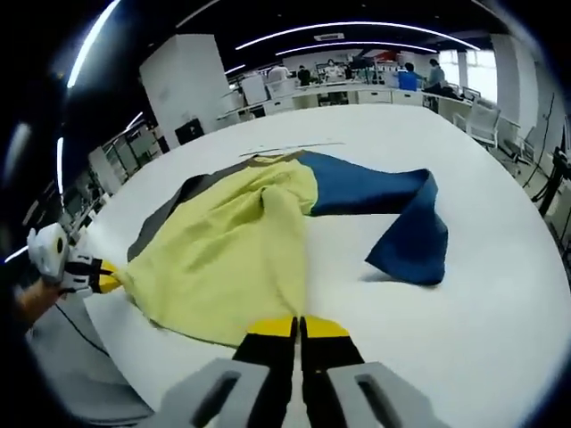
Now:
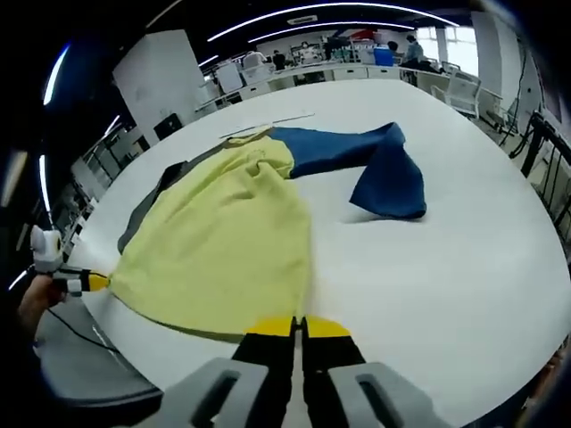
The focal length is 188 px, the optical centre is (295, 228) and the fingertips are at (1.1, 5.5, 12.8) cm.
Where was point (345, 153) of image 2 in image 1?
[376, 196]
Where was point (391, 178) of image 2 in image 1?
[415, 237]
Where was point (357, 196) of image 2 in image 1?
[375, 255]
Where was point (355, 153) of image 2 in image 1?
[386, 198]
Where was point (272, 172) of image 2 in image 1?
[293, 204]
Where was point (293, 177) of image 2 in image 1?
[314, 215]
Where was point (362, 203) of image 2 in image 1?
[379, 263]
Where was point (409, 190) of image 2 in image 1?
[431, 252]
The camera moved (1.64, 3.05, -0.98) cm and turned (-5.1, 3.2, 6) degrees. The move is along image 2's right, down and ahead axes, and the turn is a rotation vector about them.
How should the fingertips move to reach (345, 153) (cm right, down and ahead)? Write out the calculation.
Same point in image 1: (376, 196)
Lens distortion: too large to triangulate
Estimated depth: about 23.8 cm
Right of the camera: about 6.9 cm
Down from the camera: about -10.4 cm
From the fingertips = (right, down, depth) - fingertips = (6.9, -10.4, 23.8) - (1.1, 5.5, 12.8) = (5.8, -15.9, 11.0) cm
Between the fingers? no
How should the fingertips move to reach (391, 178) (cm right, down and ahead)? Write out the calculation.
Same point in image 1: (415, 237)
Lens distortion: too large to triangulate
Estimated depth: about 17.4 cm
Right of the camera: about 10.0 cm
Down from the camera: about -5.2 cm
From the fingertips = (right, down, depth) - fingertips = (10.0, -5.2, 17.4) - (1.1, 5.5, 12.8) = (8.9, -10.7, 4.6) cm
Between the fingers? no
